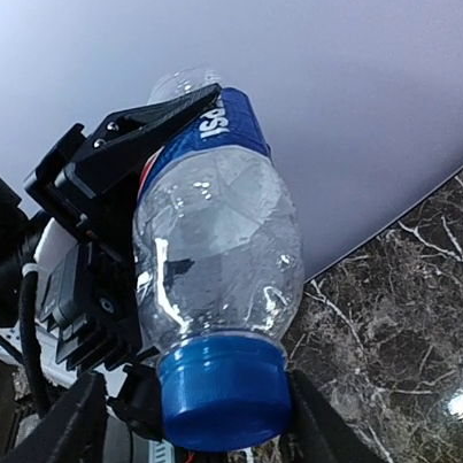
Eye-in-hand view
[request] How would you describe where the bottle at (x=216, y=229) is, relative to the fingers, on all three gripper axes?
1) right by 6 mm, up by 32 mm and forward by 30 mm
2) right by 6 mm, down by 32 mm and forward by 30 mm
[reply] 1
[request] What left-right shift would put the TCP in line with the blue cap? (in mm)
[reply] right by 7 mm
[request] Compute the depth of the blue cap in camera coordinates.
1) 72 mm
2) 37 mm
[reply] 1
